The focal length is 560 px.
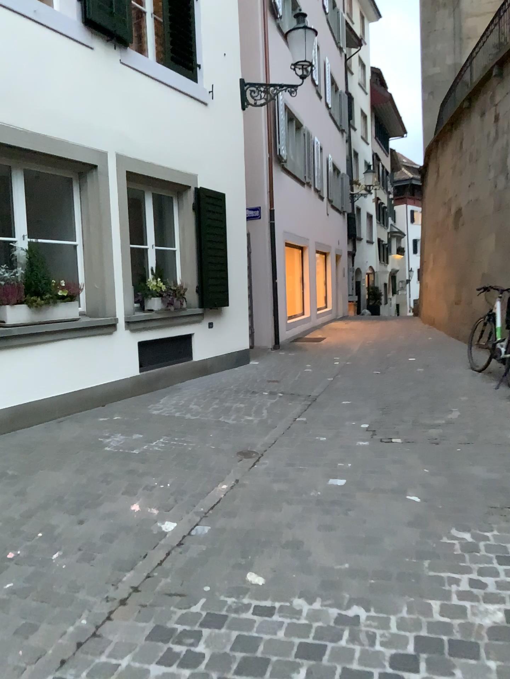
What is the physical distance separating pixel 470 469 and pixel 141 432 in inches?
101

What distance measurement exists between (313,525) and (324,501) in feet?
1.04

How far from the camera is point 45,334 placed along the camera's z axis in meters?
4.95

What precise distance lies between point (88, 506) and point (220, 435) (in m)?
1.59

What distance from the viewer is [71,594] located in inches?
94.5

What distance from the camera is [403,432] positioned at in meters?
4.45

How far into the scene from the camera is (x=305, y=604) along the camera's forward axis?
2219mm

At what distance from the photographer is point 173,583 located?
2.45 m

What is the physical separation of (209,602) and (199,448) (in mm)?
2054

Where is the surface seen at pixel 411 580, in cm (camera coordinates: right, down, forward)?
(65, 103, 232)

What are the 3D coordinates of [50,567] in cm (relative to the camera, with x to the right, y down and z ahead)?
(-94, 109, 261)

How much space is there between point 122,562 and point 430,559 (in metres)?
1.41

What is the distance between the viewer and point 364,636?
6.53ft

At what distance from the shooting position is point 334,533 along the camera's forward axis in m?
2.82

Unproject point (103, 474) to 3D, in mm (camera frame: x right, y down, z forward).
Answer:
(-996, 947, 3727)

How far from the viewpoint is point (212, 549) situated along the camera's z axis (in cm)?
275

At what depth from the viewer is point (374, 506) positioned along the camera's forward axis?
122 inches
